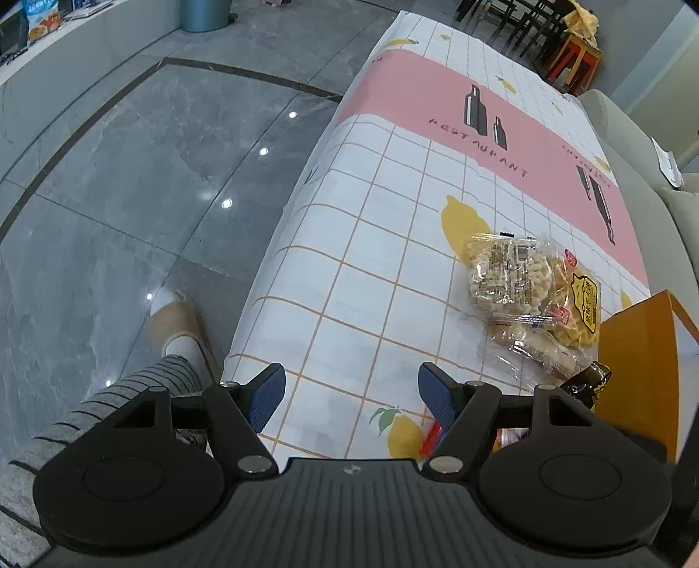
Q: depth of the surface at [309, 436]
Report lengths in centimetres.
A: 20.6cm.
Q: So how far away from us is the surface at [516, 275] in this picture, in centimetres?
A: 25.5cm.
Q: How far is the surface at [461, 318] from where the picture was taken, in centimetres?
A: 27.4cm.
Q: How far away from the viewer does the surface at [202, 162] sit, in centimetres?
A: 74.7cm.
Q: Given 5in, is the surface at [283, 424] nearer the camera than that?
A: No.
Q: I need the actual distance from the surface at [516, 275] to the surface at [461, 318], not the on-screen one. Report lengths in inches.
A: 2.4in.
